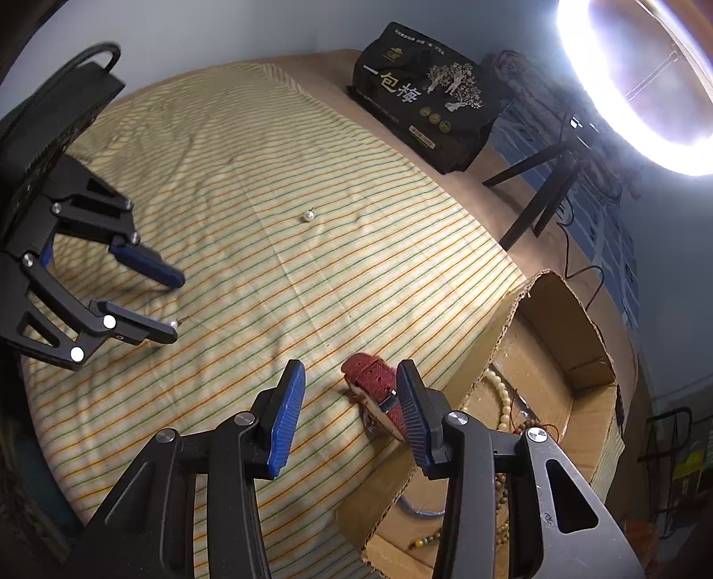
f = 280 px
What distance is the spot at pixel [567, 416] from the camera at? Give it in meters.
The camera is 0.20 meters from the spot at pixel [567, 416].
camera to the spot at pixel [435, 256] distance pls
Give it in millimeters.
The depth is 247 millimeters.
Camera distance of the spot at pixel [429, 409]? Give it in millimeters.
It's about 83 millimeters away.
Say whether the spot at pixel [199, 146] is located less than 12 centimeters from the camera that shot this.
No.
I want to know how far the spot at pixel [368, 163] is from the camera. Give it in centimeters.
Depth: 28 centimeters.
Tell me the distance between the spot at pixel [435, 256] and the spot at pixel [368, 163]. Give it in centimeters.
Straight line: 13 centimeters.
